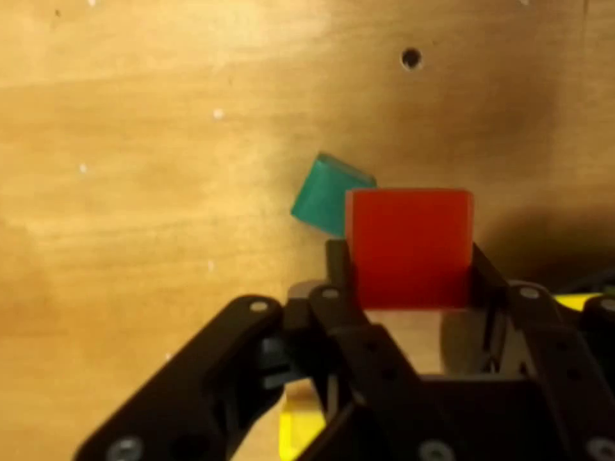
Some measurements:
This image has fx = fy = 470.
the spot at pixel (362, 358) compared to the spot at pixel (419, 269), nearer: spot at pixel (362, 358)
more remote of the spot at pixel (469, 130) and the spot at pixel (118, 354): spot at pixel (118, 354)
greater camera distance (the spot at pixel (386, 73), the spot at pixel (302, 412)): spot at pixel (302, 412)
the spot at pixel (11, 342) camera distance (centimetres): 31.0
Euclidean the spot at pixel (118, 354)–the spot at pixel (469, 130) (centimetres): 25.1
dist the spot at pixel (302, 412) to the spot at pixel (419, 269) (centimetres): 16.3
